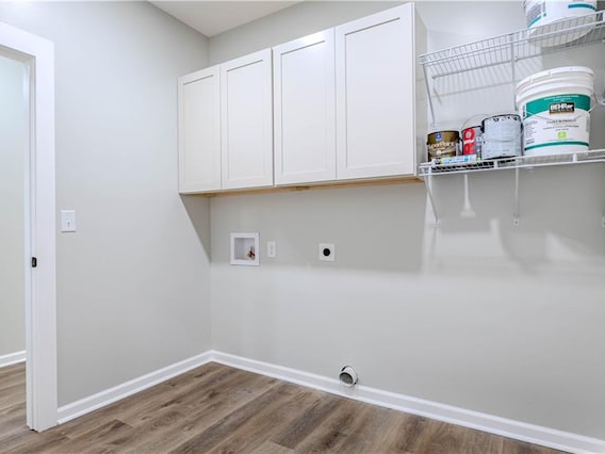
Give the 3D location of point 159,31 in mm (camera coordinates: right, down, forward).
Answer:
(-1025, -1401, 2620)

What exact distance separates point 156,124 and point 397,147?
1746 mm

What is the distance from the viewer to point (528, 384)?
70.1 inches

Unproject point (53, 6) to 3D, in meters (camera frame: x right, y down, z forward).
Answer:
(-1.38, -1.22, 2.05)

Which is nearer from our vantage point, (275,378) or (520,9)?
(520,9)

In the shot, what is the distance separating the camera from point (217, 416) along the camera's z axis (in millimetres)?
2115

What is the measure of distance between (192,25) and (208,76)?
55 centimetres

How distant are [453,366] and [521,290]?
0.56 metres

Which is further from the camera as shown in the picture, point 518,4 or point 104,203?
point 104,203

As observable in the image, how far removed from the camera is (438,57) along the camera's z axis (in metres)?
1.94

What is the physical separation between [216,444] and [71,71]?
7.28 ft

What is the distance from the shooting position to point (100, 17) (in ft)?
7.46

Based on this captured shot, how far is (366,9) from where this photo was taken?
2235 millimetres

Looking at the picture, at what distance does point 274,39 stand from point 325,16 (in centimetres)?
43

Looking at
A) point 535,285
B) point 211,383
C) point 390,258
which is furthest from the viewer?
point 211,383

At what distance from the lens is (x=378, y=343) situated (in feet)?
7.27

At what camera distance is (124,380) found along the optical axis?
2.39 m

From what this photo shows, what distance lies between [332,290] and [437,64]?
1475mm

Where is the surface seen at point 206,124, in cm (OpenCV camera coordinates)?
(-69, -74, 262)

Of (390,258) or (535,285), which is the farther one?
(390,258)

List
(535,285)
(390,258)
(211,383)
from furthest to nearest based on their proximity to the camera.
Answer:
(211,383)
(390,258)
(535,285)

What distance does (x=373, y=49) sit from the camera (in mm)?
1924

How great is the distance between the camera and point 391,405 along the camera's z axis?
2.15 metres
